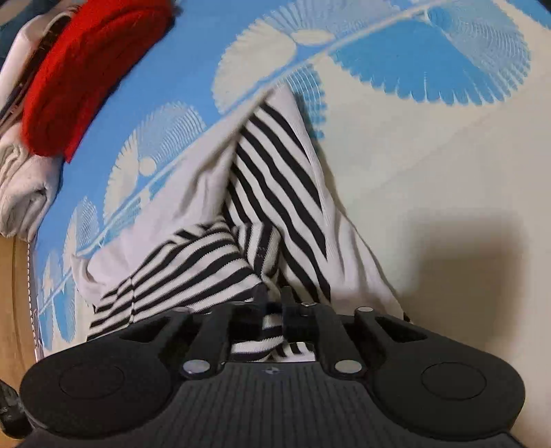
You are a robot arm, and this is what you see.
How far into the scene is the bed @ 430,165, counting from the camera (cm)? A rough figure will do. 17
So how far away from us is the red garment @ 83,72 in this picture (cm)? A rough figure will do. 43
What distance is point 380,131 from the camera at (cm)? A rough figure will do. 19
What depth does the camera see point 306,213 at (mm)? 192
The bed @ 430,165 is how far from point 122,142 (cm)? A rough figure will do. 51
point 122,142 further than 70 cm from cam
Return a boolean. False
